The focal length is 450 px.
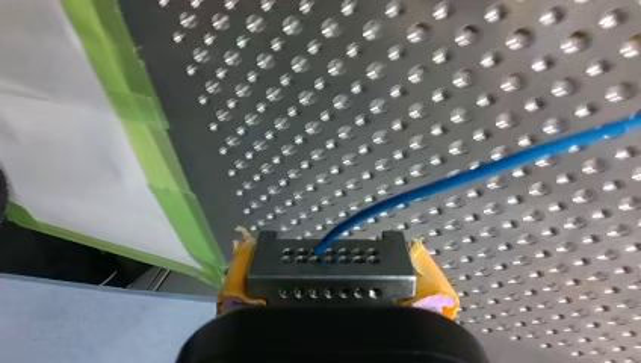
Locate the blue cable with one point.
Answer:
(484, 171)

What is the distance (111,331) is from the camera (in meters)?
0.533

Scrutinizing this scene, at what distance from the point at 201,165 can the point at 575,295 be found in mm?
256

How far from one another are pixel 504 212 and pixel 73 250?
2.730 ft

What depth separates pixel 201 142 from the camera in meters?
0.306

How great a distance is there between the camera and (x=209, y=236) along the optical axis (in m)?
0.396

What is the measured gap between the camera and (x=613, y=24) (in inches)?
6.49

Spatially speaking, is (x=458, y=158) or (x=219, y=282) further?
(x=219, y=282)

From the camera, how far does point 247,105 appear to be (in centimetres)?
26.4

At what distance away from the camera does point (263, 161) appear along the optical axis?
0.964ft

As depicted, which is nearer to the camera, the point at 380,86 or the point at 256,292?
the point at 256,292

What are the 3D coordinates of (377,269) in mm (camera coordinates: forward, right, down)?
(113, 14, 19)

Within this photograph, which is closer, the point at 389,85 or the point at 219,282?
the point at 389,85

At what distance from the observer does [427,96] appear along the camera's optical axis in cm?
21.5

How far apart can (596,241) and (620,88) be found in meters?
0.093

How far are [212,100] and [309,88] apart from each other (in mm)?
68

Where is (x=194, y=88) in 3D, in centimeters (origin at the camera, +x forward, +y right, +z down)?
(27.0, -7.6, -6.3)

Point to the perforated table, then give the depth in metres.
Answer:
(467,68), 0.198 metres

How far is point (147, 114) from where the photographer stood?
306 millimetres
